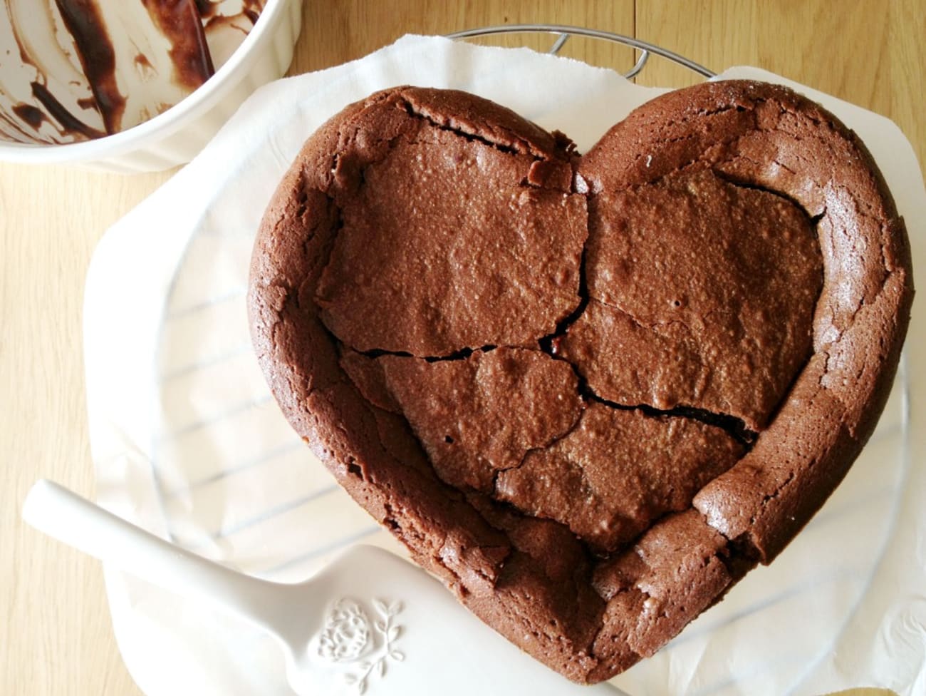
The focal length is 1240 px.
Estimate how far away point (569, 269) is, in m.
0.416
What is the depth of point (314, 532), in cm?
46.5
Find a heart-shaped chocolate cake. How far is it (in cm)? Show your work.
Position in the image: (583, 346)
Opposite edges: (253, 331), (897, 355)
Size in the image = √((897 - 253)² + (355 - 331)²) = 644 px
Actual size ≈ 21.5 cm
Depth = focal length · actual size / size in the image = 1240 · 21.5 / 644 = 41.4 cm
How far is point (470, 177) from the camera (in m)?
0.418
